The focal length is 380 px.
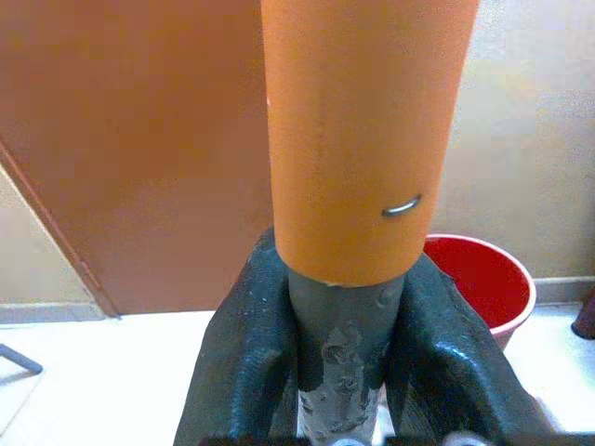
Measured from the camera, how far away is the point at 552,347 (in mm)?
867

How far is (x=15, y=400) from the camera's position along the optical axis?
951mm

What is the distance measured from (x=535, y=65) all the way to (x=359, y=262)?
0.76m

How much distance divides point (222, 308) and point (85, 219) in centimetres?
101.1

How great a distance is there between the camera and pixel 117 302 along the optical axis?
1104 millimetres

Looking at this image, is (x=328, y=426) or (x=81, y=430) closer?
(x=328, y=426)

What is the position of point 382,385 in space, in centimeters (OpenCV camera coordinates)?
(1.7, 3.4, 7.8)

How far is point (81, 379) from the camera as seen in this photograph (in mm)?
974

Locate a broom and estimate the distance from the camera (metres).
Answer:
(346, 367), 0.070 metres

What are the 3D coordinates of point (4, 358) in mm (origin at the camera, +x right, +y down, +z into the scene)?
(-840, 378, 1054)

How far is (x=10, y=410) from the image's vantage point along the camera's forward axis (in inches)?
36.64

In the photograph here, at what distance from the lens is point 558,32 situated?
2.014 ft

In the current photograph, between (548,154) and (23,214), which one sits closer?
(548,154)

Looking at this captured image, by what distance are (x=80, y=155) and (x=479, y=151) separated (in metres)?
0.85

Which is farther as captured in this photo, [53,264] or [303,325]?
[53,264]

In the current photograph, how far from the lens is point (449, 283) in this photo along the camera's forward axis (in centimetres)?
6.9

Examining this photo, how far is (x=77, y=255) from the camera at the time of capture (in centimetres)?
100.3

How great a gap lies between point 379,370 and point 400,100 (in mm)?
50
